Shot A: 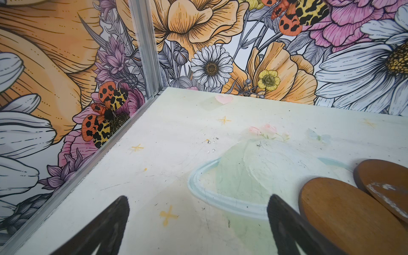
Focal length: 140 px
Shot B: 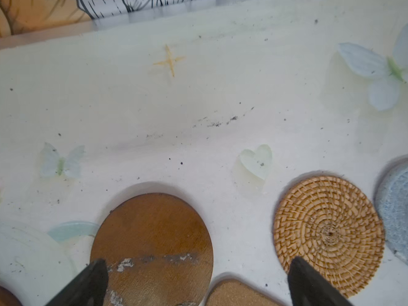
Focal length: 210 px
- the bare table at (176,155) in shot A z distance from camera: 262 mm
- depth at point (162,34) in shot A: 416 mm
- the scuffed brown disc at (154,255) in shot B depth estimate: 184 mm
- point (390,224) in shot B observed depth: 206 mm
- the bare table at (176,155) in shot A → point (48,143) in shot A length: 211 mm
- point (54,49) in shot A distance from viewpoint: 225 mm
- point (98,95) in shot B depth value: 214 mm
